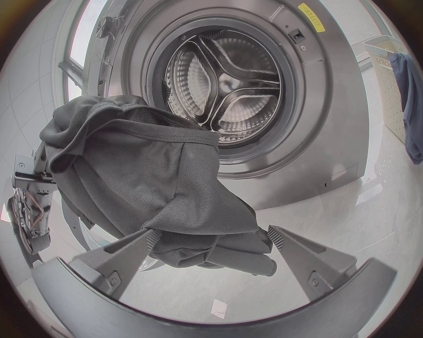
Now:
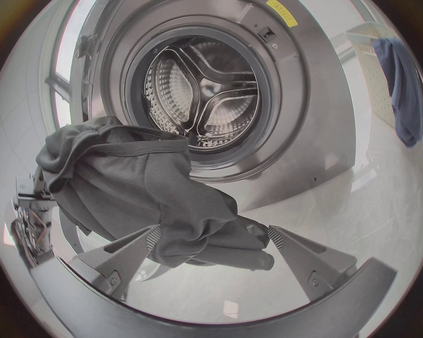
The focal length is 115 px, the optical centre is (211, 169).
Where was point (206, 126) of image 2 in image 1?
[220, 122]
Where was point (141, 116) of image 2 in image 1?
[159, 104]
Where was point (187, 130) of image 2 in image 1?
[200, 124]
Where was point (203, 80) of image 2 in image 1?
[223, 75]
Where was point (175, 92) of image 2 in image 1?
[192, 85]
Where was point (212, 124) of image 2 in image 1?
[226, 120]
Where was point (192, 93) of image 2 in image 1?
[209, 87]
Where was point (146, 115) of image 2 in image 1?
[164, 103]
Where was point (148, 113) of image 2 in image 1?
[166, 101]
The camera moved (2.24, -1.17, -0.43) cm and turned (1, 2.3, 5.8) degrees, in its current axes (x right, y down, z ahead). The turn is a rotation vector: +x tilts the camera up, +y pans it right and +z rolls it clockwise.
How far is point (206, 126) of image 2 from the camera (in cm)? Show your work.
In image 1: (220, 122)
Lens distortion: small
With the camera's turn undone = (220, 122) rotated by (-1, -2.3, -5.8) degrees = (211, 124)
Shift in x = 211 − 206 = 5 px, too small to triangulate
Depth by eye ≈ 55.8 cm
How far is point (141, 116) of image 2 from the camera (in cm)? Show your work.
In image 1: (159, 104)
Lens distortion: too large to triangulate
Depth by eye ≈ 25.2 cm
